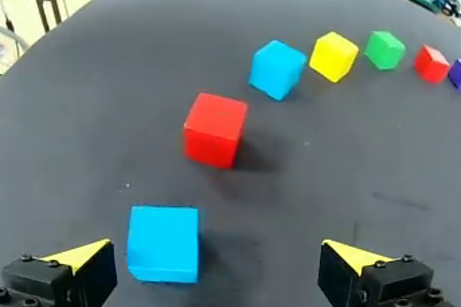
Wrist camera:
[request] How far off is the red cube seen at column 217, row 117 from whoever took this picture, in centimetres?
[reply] 16.0
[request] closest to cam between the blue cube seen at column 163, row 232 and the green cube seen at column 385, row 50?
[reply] blue cube
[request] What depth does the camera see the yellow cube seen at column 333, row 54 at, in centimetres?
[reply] 22.5
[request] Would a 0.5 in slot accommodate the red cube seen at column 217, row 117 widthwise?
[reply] No
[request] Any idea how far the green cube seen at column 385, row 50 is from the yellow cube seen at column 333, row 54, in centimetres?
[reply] 7.9
